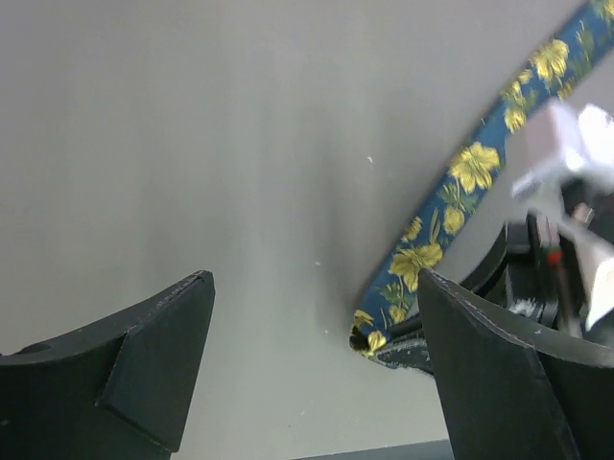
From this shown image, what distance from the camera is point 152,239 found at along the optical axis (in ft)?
0.866

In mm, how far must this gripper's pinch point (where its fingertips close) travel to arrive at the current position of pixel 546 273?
101

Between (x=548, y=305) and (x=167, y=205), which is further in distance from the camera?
(x=167, y=205)

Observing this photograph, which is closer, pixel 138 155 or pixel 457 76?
pixel 138 155

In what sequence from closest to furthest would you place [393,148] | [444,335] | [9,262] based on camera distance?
[444,335], [9,262], [393,148]

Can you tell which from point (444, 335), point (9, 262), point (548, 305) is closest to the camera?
point (444, 335)

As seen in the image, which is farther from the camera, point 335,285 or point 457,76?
point 457,76

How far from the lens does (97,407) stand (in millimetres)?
72

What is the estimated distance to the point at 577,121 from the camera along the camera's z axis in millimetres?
129

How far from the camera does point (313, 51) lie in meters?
0.296

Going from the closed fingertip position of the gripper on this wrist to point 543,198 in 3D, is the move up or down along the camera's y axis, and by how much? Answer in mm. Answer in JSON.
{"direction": "up", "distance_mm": 30}

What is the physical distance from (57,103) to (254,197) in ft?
0.491

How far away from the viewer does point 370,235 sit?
296 millimetres

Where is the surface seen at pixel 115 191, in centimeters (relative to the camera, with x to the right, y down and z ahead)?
(-13.8, -2.8, 26.1)

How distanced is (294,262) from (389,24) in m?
0.213

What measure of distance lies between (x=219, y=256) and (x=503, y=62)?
298 mm

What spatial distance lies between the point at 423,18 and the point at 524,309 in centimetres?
27.0

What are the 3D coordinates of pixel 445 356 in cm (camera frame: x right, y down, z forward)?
(4.2, 3.9, 11.6)

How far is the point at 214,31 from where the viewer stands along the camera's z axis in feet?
0.922

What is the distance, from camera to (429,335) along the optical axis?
5.26 inches

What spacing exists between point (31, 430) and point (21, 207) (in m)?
0.246

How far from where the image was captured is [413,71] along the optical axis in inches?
12.32

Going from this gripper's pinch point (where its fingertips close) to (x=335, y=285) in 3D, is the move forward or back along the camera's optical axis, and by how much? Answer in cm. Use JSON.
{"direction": "forward", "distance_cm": 13.9}

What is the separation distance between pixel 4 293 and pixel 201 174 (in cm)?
15.0

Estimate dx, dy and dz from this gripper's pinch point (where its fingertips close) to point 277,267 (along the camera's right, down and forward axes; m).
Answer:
(-0.026, 0.009, 0.131)

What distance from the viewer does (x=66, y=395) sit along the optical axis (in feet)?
0.207

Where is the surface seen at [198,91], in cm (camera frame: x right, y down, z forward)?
(-8.4, -10.3, 27.6)
